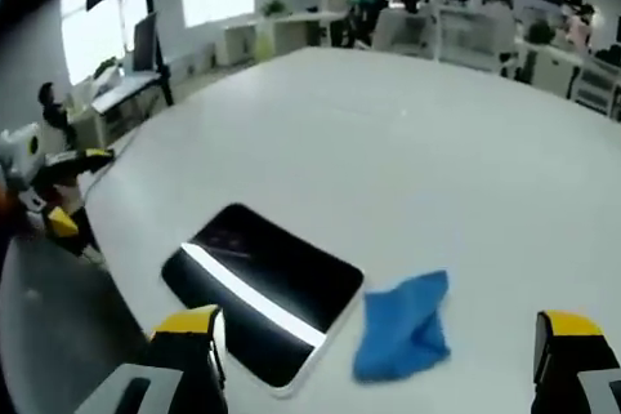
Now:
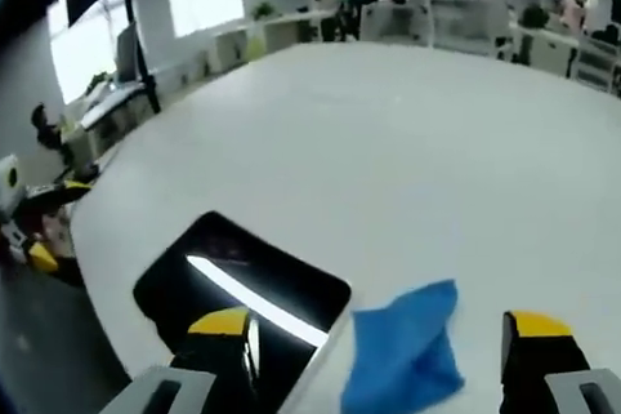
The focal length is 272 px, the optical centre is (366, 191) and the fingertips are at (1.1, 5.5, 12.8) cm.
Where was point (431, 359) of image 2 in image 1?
[424, 332]
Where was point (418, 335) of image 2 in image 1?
[417, 313]
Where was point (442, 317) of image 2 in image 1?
[435, 300]
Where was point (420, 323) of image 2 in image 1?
[419, 303]
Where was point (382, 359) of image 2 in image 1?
[387, 331]
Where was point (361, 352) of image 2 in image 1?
[370, 325]
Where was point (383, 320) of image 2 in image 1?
[389, 300]
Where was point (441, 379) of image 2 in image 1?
[431, 349]
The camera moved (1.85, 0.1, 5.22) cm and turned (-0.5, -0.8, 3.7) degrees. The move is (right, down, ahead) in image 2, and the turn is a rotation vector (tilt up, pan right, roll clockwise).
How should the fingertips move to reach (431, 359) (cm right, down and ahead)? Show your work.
Same point in image 1: (424, 332)
Lens distortion: too large to triangulate
Depth ≈ 16.5 cm
Right of the camera ≈ 4.7 cm
Down from the camera ≈ 12.1 cm
Offset = (right, down, depth) - fingertips = (4.7, 12.1, 16.5) - (1.1, 5.5, 12.8) = (3.6, 6.6, 3.7) cm
Between the fingers? no
